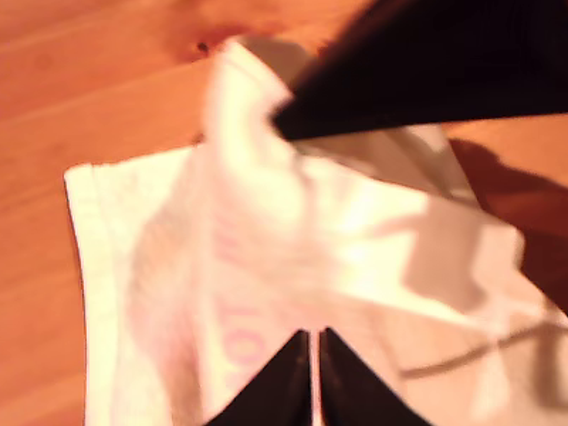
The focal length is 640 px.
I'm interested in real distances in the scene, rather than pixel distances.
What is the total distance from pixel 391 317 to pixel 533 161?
126mm

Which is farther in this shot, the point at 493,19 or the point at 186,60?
the point at 186,60

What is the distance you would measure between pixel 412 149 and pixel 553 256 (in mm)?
86

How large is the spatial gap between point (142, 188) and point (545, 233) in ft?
0.649

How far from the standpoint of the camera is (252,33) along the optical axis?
365 mm

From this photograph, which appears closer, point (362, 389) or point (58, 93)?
point (362, 389)

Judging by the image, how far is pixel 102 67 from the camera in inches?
13.80

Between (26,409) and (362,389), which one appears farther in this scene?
(26,409)

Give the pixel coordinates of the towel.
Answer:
(423, 257)

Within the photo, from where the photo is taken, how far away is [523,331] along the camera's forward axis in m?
0.280

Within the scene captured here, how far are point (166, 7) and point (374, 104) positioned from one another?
0.234 metres

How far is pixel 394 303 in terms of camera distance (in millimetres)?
272

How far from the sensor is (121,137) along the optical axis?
33.0 centimetres

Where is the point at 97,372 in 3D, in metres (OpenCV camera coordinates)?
(-0.079, 0.068, 0.275)

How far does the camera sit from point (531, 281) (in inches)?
11.80

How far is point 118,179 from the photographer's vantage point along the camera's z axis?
317 mm

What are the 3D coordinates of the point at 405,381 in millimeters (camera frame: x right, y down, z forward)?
(50, 69, 261)

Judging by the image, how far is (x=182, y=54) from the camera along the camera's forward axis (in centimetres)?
35.6
